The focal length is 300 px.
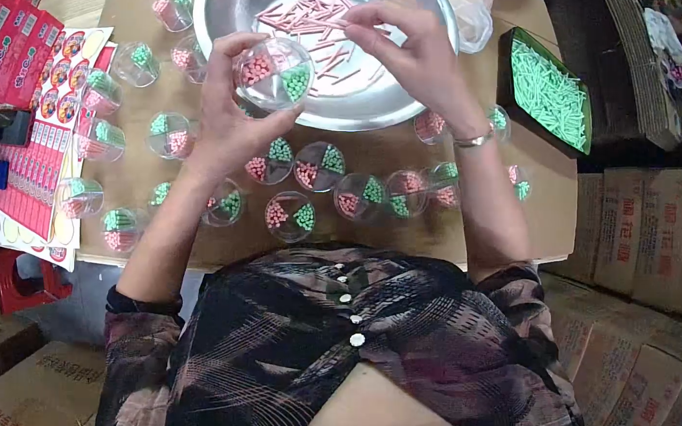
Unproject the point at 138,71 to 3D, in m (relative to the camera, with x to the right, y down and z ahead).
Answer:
(-0.310, -0.227, 0.351)

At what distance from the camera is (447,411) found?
155mm

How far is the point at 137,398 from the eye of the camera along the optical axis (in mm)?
155

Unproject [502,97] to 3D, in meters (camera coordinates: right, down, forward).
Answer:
(0.309, -0.207, 0.466)

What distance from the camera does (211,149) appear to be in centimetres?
23.3

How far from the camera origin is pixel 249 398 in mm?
156

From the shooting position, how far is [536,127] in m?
0.470

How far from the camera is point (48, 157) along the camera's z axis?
1.102 feet

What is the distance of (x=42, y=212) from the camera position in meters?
0.333

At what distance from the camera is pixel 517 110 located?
17.83 inches

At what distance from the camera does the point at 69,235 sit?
0.357m

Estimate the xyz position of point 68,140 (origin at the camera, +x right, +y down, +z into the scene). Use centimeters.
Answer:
(-45.9, -12.5, 33.8)
